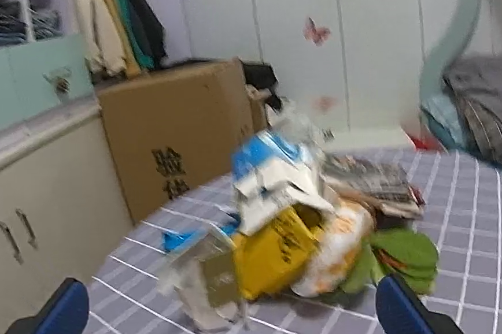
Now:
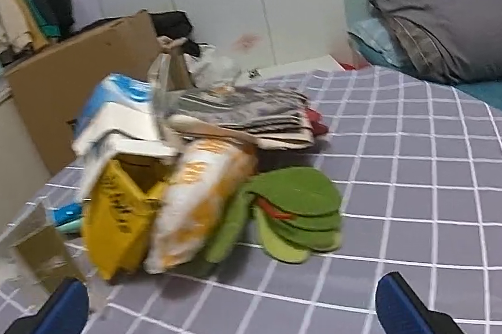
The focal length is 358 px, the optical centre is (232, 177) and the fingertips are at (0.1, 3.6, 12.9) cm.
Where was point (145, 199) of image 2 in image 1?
[313, 239]
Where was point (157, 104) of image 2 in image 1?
[316, 167]
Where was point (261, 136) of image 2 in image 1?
[384, 203]
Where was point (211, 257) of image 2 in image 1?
[346, 289]
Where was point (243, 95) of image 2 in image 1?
[364, 167]
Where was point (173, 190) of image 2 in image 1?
[330, 235]
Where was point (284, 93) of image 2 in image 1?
[394, 169]
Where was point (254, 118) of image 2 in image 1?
[377, 188]
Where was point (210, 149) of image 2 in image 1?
[352, 208]
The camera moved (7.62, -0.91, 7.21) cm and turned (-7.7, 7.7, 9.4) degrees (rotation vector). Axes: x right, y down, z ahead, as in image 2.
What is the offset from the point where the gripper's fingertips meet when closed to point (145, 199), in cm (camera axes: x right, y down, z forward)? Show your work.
Same point in image 1: (313, 239)
Lens distortion: small
With the camera's turn undone = (313, 239) rotated by (7.7, -7.7, -9.4) degrees = (268, 180)
Parallax in x = 268 - 145 = 123 px
Pixels from centre = 268 - 232 = 36 px
Depth = (focal length * move right - pixels from centre * move ahead) / parallax = (358 * 7.62 - 36 * 7.21) / 123 = (2727.96 - 259.56) / 123 = 2468.4 / 123 = 20.1 cm
Right of the camera = (x - centre x) * depth / focal length = (145 - 232) * 20.1 / 358 = -4.9 cm
Down from the camera = (y - centre y) * depth / focal length = (199 - 177) * 20.1 / 358 = 1.2 cm
Offset = (right, down, depth) - fingertips = (-4.9, 1.2, 20.1) - (0.1, 3.6, 12.9) = (-5.0, -2.4, 7.2) cm
Is that point where the fingertips would close? no
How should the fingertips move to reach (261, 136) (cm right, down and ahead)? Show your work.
Same point in image 1: (384, 203)
Lens distortion: too large to triangulate
Estimated depth: about 25.2 cm
Right of the camera = (x - centre x) * depth / focal length = (261 - 232) * 25.2 / 358 = 2.0 cm
Down from the camera = (y - centre y) * depth / focal length = (136 - 177) * 25.2 / 358 = -2.9 cm
Offset = (right, down, depth) - fingertips = (2.0, -2.9, 25.2) - (0.1, 3.6, 12.9) = (1.9, -6.5, 12.3) cm
Is that point where the fingertips would close? no
